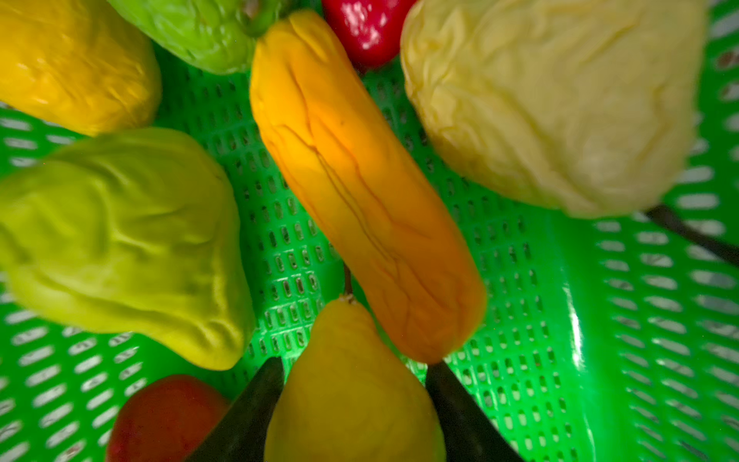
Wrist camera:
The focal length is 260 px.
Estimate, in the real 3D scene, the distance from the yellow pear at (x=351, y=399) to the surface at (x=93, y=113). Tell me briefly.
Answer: Roughly 4.9 inches in a straight line.
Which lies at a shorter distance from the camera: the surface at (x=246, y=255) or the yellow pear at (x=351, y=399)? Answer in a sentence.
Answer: It looks like the yellow pear at (x=351, y=399) is nearer.
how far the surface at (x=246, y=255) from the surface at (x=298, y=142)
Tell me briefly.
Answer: ~2.7 inches
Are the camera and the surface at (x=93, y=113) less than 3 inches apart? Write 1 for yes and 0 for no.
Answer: 0
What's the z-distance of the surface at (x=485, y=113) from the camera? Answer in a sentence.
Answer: I'd say 2.5 inches.
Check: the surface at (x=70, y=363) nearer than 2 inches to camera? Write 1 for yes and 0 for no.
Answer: 0
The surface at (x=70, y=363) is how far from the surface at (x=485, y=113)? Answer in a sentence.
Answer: I get 6.5 inches.
